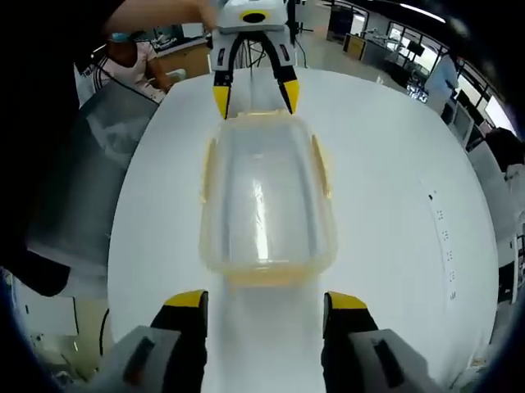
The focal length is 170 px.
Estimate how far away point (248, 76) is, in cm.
38.1
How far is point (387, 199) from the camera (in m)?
0.223
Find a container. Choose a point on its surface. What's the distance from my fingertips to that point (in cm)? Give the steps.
Where the fingertips would meet: pixel (278, 279), depth ≈ 12.8 cm
Container: pixel (268, 228), depth ≈ 20.9 cm
Ahead = object depth - fingertip depth = 20.9 - 12.8 = 8.1 cm
Right of the fingertips ≈ -0.6 cm
Down from the fingertips ≈ -3.2 cm
Total distance = √(ahead² + right² + down²) = √(8.1² + (-0.6)² + (-3.2)²) = 8.7 cm
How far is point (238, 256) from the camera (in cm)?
19.6
